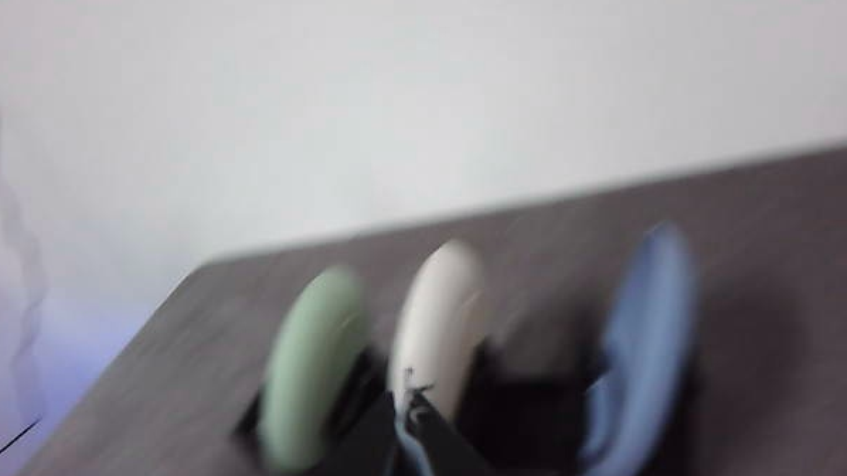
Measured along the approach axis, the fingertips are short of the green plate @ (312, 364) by 36.1 centimetres.
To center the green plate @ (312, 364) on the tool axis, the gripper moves 7.7 centimetres to the left and 18.4 centimetres down.
